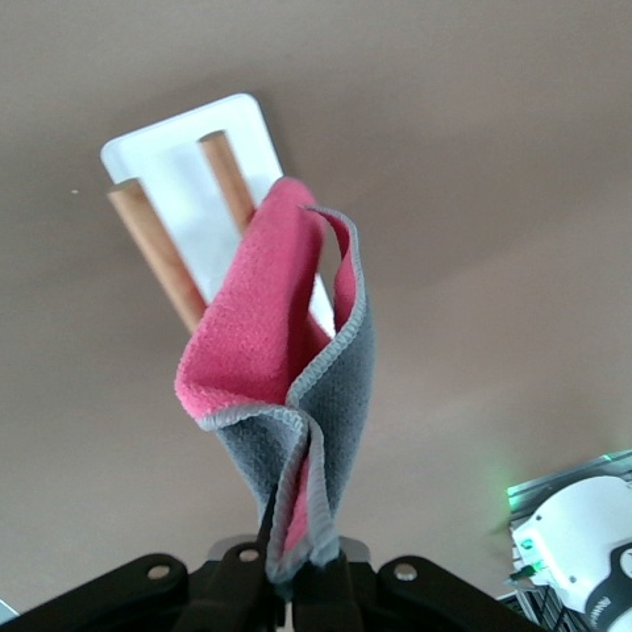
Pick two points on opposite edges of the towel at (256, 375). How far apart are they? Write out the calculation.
Physical span ≈ 6.7 cm
Opposite edges: (180, 361), (369, 398)
Apparent span = √((369 - 180)² + (398 - 361)²) = 193 px
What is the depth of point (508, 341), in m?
0.49
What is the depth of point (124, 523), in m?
0.51
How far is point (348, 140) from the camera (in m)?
0.36
